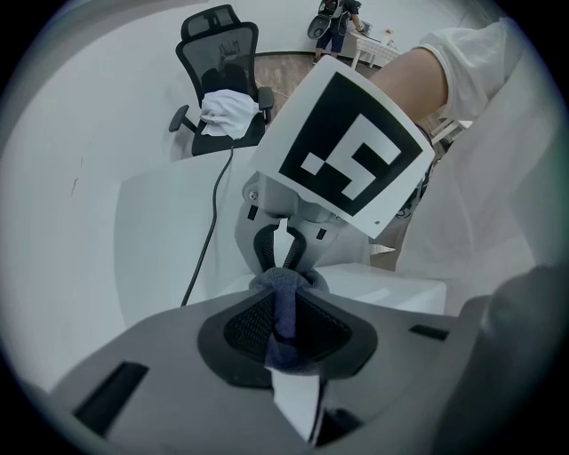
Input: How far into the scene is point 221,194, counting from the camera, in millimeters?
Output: 376 millimeters
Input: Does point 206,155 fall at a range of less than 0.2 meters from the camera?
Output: No
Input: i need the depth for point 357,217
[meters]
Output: 0.096 meters
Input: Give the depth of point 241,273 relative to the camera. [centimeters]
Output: 35.0 centimeters
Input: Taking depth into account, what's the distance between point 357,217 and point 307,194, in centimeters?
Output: 4.4 centimeters
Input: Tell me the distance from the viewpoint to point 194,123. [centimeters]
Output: 79.2 centimeters
